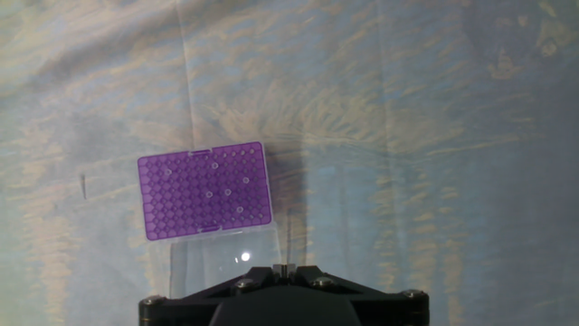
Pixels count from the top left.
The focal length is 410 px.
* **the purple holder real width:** 7.8 cm
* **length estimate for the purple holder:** 11.8 cm
